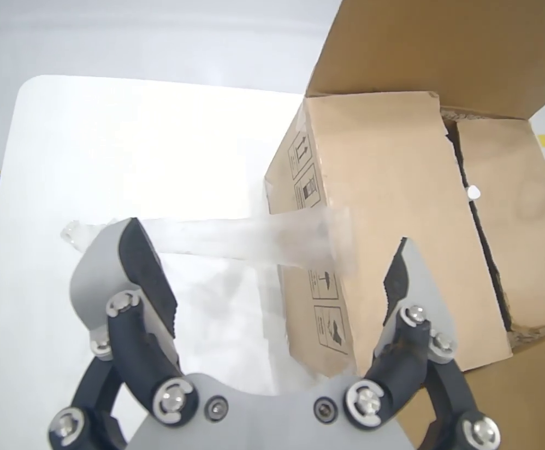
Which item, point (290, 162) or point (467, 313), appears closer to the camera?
point (467, 313)

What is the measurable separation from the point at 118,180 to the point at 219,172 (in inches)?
5.04

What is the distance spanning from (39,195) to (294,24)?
4.993 ft

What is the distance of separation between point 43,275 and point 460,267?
409 millimetres

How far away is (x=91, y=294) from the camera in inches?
3.14

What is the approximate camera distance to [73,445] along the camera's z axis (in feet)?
0.198

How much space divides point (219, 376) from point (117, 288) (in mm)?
261

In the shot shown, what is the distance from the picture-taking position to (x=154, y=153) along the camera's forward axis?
34.0 cm

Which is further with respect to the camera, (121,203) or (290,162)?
(121,203)

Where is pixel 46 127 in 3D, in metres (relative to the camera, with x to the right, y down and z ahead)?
(-0.285, -0.123, 0.312)

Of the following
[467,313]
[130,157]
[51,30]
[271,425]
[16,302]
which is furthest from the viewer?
[51,30]

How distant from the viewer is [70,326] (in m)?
0.267

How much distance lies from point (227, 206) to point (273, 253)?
0.512 feet

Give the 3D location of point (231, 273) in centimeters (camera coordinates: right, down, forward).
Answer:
(-5.1, 6.1, 32.6)

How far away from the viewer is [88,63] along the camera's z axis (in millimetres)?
992

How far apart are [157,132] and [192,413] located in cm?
36.4

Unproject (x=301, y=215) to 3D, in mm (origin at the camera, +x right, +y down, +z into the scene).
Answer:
(22, -7, 200)

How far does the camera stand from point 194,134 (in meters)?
0.361

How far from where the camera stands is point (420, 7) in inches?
6.69

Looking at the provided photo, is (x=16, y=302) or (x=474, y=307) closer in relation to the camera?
(x=474, y=307)

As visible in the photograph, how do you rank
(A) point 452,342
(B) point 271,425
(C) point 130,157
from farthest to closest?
(C) point 130,157, (A) point 452,342, (B) point 271,425

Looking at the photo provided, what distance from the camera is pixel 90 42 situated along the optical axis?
102.1 centimetres

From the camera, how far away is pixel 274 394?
0.299 m
